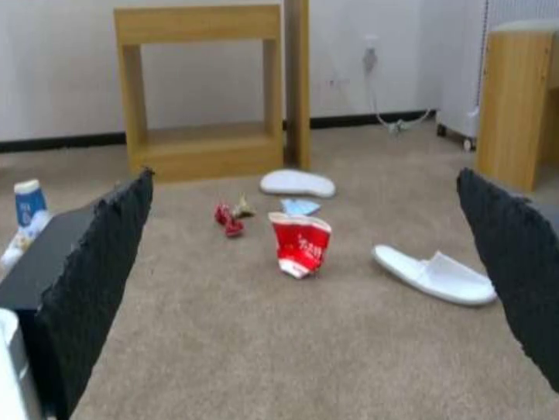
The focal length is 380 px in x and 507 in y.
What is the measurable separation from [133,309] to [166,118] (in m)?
1.333

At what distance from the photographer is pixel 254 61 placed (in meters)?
1.987

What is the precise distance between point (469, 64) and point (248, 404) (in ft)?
5.107

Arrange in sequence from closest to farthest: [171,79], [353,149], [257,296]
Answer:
[257,296] < [353,149] < [171,79]

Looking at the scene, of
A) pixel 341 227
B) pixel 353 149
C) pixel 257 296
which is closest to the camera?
pixel 257 296

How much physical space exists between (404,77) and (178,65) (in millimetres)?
1285

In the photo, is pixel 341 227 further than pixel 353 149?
No

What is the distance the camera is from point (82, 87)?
1879mm

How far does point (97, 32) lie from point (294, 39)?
3.500ft

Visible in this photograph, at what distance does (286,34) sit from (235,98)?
50.4cm

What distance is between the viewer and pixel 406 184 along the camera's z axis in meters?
1.363

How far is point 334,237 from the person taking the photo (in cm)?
103.9

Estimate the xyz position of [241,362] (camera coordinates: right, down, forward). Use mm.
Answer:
(-69, 202, 667)

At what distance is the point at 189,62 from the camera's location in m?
1.936

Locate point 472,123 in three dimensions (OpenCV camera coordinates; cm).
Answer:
(86.4, -29.1, 164.9)

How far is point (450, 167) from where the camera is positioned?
4.974ft

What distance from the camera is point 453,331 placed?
2.364ft

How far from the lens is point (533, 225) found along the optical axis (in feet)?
0.304

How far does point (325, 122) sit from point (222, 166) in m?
0.864

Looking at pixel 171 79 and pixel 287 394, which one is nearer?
pixel 287 394

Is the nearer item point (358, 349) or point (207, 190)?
point (358, 349)

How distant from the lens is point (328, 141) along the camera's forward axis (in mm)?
1877

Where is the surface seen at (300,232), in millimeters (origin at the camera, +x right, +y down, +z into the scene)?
(47, 39, 872)
